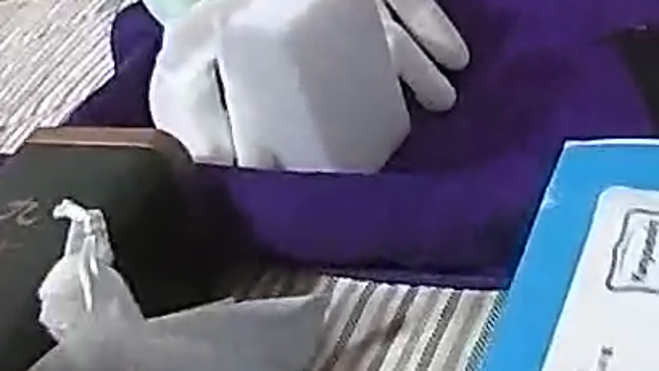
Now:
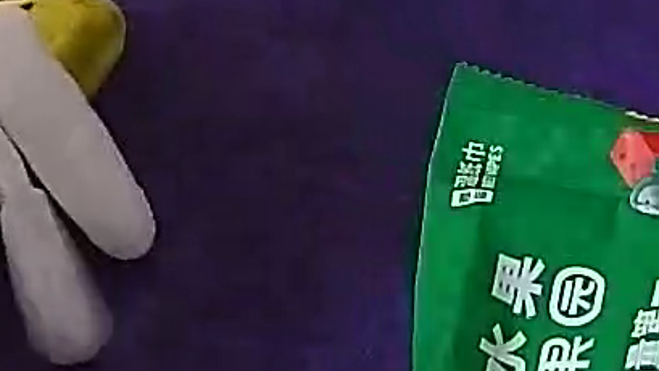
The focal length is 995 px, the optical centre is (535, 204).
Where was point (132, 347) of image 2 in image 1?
[482, 98]
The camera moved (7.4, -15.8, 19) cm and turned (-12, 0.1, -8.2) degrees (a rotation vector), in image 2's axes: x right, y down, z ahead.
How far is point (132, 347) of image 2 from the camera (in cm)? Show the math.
Match in image 1: (482, 98)
Lens distortion: too large to triangulate
Depth ≈ 19.4 cm
